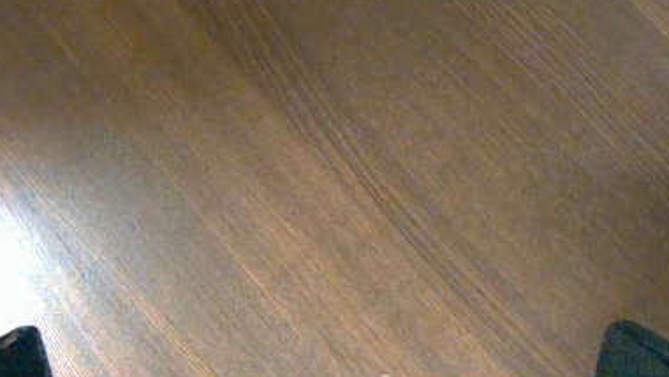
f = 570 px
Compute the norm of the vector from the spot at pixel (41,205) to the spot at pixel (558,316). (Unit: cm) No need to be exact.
approximately 41 cm

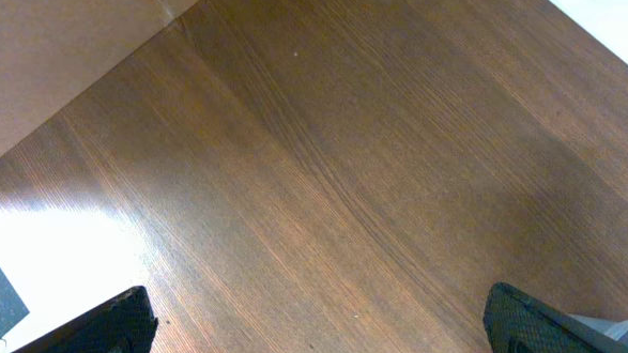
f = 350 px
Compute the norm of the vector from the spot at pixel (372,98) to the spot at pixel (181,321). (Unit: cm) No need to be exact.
approximately 38 cm

